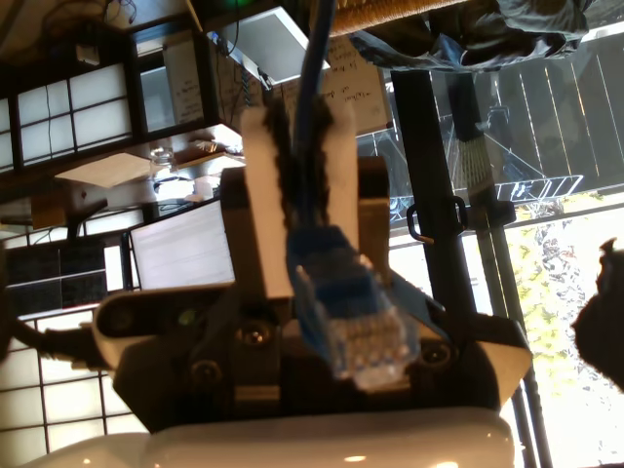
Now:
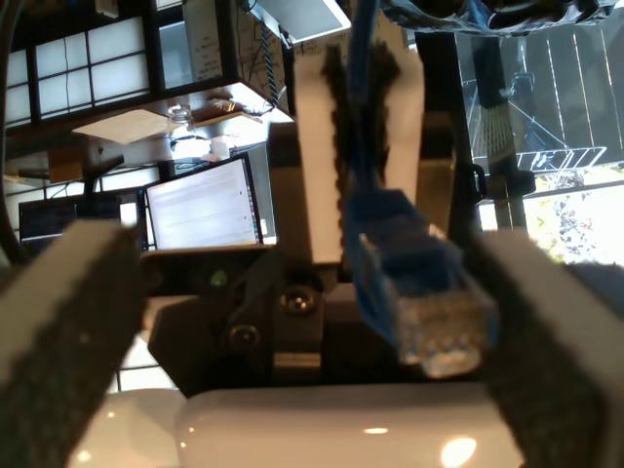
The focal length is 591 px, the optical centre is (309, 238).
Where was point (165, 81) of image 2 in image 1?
[147, 125]
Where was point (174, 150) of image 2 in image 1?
[157, 192]
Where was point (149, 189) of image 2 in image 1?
[133, 232]
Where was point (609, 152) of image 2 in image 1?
[586, 180]
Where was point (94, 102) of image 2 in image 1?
[76, 148]
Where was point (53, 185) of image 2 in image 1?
[36, 231]
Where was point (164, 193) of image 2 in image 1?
[148, 235]
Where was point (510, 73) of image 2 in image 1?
[485, 107]
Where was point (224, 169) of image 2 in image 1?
[207, 209]
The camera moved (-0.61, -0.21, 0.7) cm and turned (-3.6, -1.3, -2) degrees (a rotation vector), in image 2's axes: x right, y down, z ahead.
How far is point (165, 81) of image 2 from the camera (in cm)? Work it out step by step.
In image 1: (147, 125)
Lens distortion: small
With the camera's turn undone = (147, 125) rotated by (3.6, 1.3, 2) degrees = (164, 81)
Disparity in x = 164 - 165 = -1 px, too small to triangulate
Depth ~ 247.4 cm
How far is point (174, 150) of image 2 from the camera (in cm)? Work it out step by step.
In image 1: (157, 192)
Lens distortion: small
With the camera's turn undone = (157, 192) rotated by (3.6, 1.3, 2) degrees = (173, 150)
Disparity in x = 173 - 174 = -1 px, too small to triangulate
Depth ~ 213.3 cm
